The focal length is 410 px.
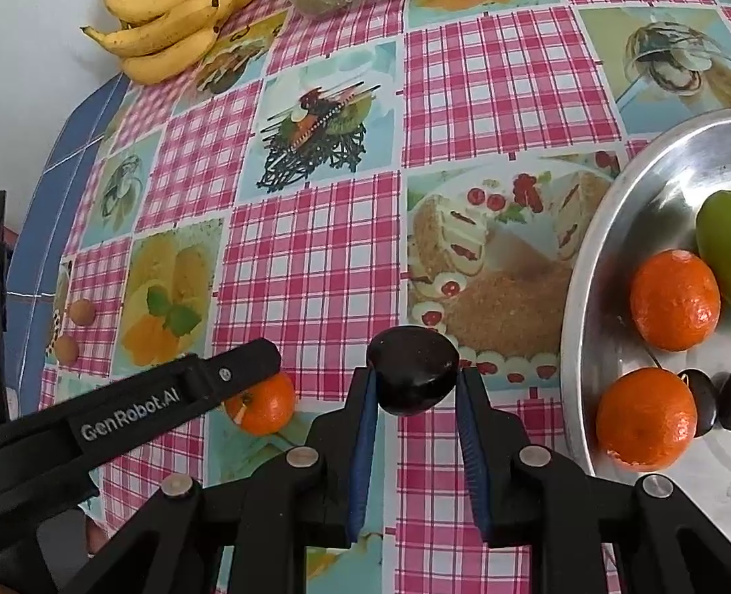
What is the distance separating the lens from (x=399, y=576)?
160mm

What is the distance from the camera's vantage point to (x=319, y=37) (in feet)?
0.96

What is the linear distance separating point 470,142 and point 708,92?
15.6 cm

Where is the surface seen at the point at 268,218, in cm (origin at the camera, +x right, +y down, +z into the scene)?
(-6.2, -5.0, 25.4)

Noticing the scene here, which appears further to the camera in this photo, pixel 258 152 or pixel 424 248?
pixel 258 152

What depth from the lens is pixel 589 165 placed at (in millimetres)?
177

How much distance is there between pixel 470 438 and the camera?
3.64 inches

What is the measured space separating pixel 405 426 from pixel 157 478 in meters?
0.18

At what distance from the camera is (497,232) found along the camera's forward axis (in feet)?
0.62

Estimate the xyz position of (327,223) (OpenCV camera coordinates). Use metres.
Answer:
(-0.022, -0.042, 0.232)

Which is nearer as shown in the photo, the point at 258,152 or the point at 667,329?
the point at 667,329

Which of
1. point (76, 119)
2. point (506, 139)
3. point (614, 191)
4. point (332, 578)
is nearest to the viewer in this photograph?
point (614, 191)

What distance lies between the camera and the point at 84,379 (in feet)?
1.00

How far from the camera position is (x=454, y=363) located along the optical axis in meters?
0.12

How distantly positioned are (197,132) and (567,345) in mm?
338

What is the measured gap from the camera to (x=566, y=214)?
17.7 cm

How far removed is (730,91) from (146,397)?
0.32 m
